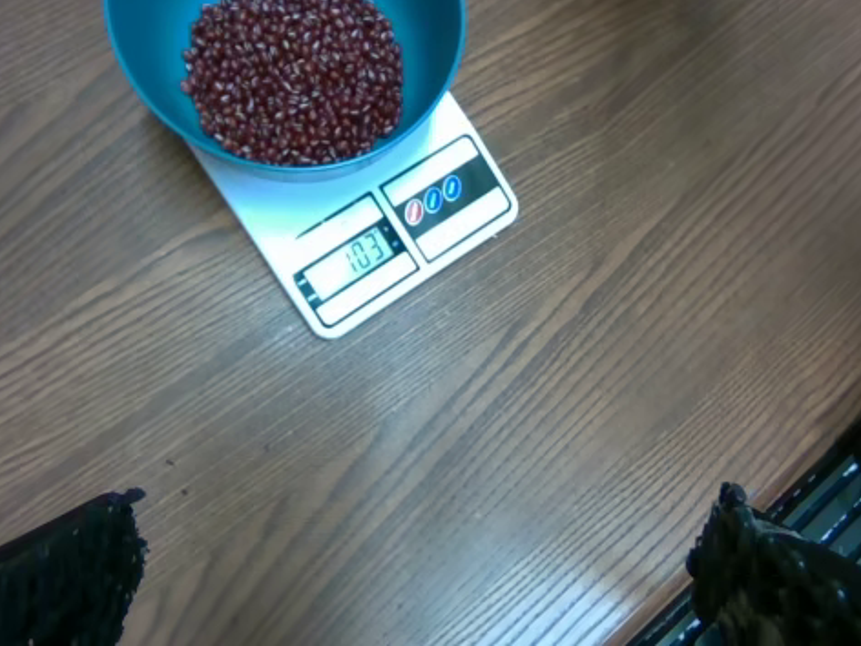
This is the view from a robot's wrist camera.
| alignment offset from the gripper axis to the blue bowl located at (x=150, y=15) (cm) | left by 14.1 / up by 7.9 |
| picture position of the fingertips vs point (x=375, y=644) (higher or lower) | higher |
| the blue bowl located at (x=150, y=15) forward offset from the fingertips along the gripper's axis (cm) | 26.1 |
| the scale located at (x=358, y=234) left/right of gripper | left |
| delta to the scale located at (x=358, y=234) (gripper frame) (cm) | left by 4.3 / down by 3.9 / forward by 27.1 |
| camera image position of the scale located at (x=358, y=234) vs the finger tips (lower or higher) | higher |
